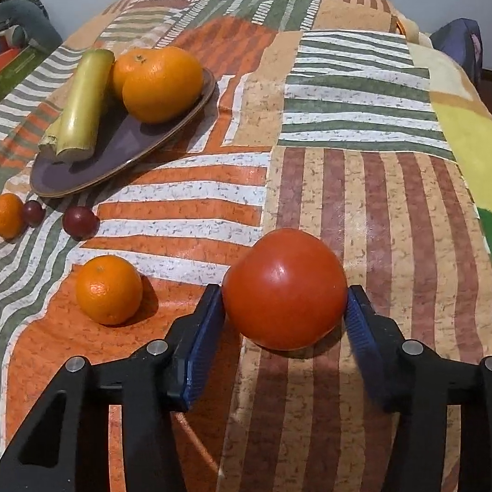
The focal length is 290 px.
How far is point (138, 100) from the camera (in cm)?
17.8
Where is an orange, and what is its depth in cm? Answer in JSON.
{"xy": [108, 285], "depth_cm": 10.9}
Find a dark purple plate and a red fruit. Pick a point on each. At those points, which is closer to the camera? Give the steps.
Dark purple plate: pixel (126, 140), depth ≈ 21.0 cm
Red fruit: pixel (286, 291), depth ≈ 9.5 cm
Compare the depths: 9.5 < 21.0
Answer: red fruit
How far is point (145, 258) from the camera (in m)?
0.14
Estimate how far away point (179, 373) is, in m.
0.07
